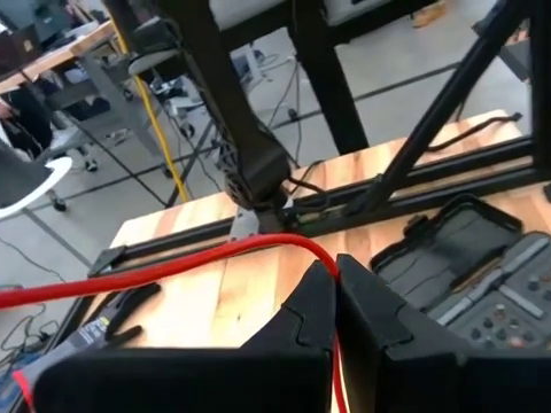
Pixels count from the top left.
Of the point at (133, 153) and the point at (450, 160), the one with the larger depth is the point at (133, 153).
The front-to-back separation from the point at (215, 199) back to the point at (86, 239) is 1.98 m.
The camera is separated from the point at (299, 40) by 0.78 m.
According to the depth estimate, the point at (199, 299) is 0.55 m from the camera.
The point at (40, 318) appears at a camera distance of 2.26 m.
